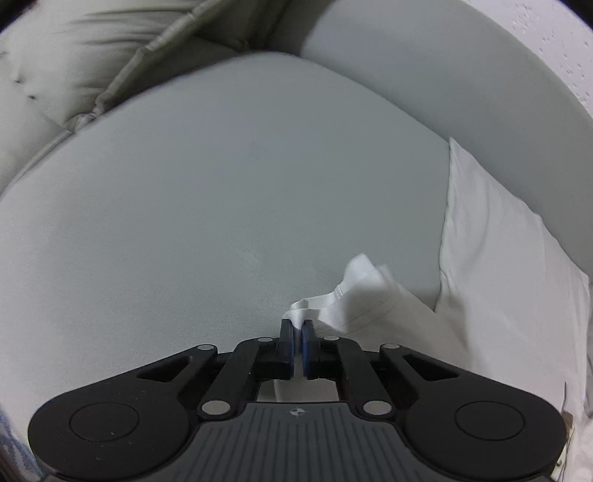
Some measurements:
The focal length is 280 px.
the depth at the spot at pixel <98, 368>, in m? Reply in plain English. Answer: The z-distance from the camera to the spot at pixel <98, 368> is 0.127 m.
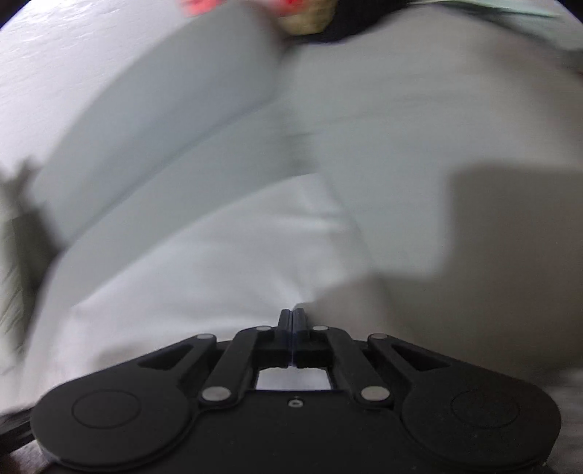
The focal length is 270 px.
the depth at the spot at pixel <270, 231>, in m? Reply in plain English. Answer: The z-distance from the camera to the spot at pixel <270, 231> is 0.198 m.
